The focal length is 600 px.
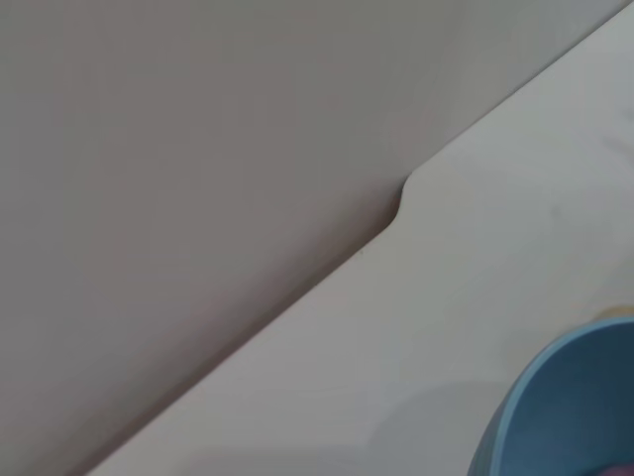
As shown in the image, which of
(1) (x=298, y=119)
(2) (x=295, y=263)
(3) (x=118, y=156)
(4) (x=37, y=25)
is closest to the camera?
(4) (x=37, y=25)

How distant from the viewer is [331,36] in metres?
0.318

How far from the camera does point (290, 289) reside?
1.378 feet

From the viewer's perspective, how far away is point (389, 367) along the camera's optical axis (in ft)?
1.158

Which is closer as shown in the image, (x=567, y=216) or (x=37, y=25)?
(x=37, y=25)

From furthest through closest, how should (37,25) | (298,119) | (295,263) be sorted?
(295,263), (298,119), (37,25)

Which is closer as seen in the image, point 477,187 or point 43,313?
point 43,313

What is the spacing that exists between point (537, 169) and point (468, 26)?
11.9 cm

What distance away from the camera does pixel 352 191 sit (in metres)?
0.414

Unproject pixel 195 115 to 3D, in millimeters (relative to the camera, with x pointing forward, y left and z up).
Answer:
(281, 53, 58)

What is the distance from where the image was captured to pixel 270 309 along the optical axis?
1.363ft

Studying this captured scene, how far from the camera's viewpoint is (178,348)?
0.366m

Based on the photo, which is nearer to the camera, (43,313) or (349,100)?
(43,313)

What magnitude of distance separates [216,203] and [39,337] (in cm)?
10.7

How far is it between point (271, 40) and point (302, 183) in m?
0.101

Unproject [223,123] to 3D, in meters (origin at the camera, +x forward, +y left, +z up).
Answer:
(0.296, 0.043, 0.057)

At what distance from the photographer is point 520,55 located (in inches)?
19.23

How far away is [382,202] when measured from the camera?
45.1 centimetres

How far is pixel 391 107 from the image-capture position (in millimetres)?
395

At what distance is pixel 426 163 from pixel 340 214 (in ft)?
0.308

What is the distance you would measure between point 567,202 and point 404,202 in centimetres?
11.2

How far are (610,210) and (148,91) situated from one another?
0.322 m

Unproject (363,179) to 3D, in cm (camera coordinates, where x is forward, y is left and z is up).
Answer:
(41.6, -3.6, 4.2)
